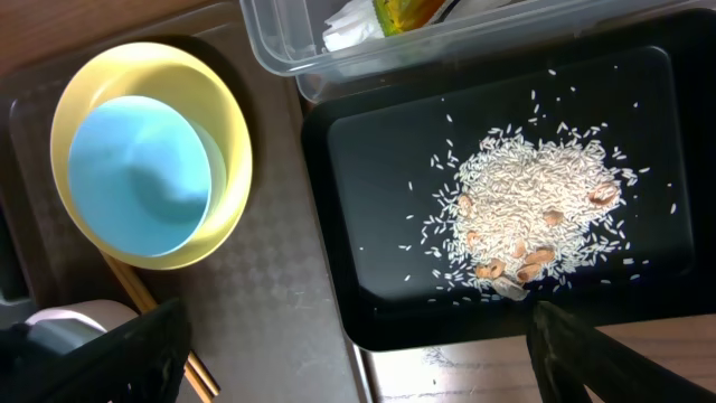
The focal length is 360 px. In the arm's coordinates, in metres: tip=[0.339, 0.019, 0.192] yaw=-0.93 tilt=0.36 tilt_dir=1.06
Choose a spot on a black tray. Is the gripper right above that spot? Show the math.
Black tray: pixel (376, 132)
Where the gripper would land: (393, 219)
Error right in the image ≈ -0.015 m
Error up in the image ≈ 0.069 m
Image right, in the arm's axes = (cos(yaw), sin(yaw)) = (cos(-0.93), sin(-0.93)) = (0.598, -0.802)
Image up, in the arm's axes = (-sin(yaw), cos(yaw)) = (0.802, 0.598)
Move = error right × image right + error up × image up = -0.015 × (0.598, -0.802) + 0.069 × (0.802, 0.598) = (0.046, 0.053) m
Target = tip + move = (0.339, 0.019) + (0.046, 0.053) = (0.385, 0.072) m
Length of the move = √(0.046² + 0.053²) = 0.070 m
Lined up (within 0.02 m)? 0.070 ≥ 0.02, so no
